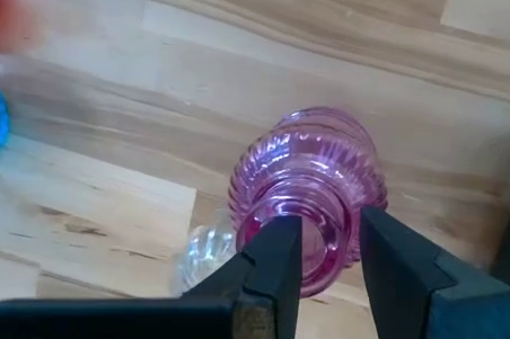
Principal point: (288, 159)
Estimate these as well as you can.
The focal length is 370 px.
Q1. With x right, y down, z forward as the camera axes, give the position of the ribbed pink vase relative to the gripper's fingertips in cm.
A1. (-0.7, -1.3, 0.8)

